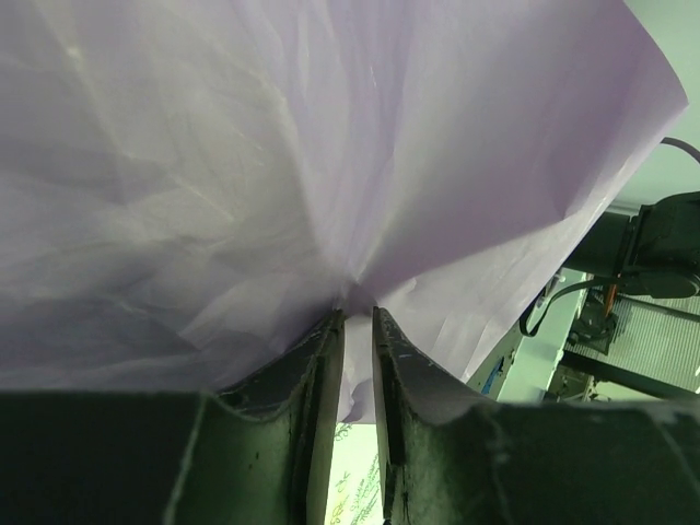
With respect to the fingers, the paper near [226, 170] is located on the left.
